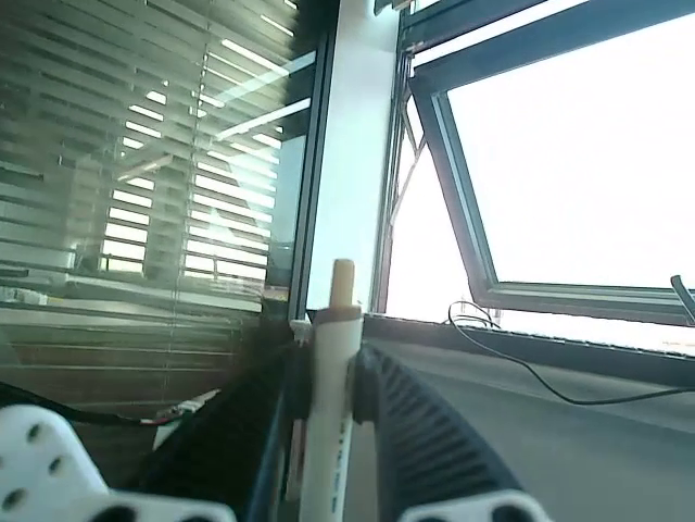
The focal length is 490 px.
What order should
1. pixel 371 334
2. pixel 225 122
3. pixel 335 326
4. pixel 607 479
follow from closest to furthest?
1. pixel 335 326
2. pixel 607 479
3. pixel 371 334
4. pixel 225 122

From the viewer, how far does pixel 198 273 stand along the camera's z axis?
706 mm

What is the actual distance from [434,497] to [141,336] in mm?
645

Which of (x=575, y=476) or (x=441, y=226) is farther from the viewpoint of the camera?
(x=441, y=226)

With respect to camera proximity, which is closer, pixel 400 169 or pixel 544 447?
pixel 544 447

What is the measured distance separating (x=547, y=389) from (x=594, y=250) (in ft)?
1.15

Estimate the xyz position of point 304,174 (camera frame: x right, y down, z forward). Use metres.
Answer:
(-0.093, -0.144, 0.808)

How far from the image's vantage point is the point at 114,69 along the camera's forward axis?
657mm

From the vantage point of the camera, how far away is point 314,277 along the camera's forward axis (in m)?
0.80

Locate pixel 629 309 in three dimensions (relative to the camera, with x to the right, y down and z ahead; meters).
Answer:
(0.378, 0.067, 0.692)

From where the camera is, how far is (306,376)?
124 mm

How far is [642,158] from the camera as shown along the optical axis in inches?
26.02

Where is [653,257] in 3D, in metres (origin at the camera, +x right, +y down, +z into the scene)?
(0.391, -0.006, 0.658)

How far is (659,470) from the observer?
39.3 cm

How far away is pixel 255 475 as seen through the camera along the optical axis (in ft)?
0.27

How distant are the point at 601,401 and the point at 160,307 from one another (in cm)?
54.0

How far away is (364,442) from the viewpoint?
26.01 inches

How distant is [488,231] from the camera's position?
0.85 meters

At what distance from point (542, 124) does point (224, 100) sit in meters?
0.49

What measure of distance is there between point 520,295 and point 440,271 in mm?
148

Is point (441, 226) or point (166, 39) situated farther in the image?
point (441, 226)

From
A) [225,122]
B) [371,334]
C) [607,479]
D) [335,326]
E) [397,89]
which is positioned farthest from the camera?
[397,89]

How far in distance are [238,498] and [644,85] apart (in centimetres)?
74.8
